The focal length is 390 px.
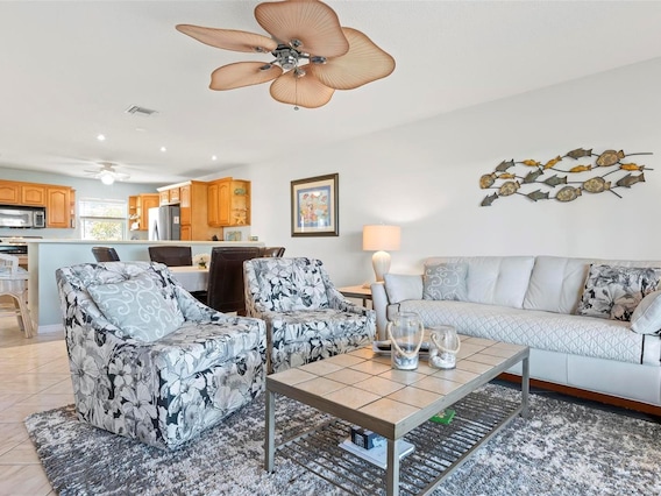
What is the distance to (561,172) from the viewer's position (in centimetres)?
334

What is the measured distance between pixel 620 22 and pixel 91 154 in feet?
20.3

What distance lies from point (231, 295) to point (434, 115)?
9.12 ft

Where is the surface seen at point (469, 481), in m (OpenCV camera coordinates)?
(0.55, 0.93, 1.55)

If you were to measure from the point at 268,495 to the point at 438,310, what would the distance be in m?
1.99

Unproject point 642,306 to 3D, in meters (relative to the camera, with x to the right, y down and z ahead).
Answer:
(1.79, 0.34, 2.22)

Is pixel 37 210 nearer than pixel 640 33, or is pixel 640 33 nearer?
pixel 640 33

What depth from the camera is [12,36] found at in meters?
2.54

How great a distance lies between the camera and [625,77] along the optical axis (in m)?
3.02

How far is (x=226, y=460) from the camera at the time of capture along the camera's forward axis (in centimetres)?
172

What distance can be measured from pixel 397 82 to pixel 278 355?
7.79ft

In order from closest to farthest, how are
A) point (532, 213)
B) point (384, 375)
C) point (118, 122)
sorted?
1. point (384, 375)
2. point (532, 213)
3. point (118, 122)

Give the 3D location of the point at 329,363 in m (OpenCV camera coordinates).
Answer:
(0.00, 0.52, 1.76)

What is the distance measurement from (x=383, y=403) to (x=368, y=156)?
387 centimetres

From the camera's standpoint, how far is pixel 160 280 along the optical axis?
2.45 metres

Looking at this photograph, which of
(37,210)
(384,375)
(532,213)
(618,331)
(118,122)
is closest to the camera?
(384,375)

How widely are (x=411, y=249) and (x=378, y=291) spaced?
1.11 metres

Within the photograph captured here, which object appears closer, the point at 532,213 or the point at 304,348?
the point at 304,348

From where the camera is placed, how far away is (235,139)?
16.3 feet

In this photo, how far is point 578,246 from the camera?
10.6 ft

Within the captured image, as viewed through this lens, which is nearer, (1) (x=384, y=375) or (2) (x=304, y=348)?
(1) (x=384, y=375)

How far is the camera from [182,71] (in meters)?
3.05

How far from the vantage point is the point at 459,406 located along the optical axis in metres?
2.06
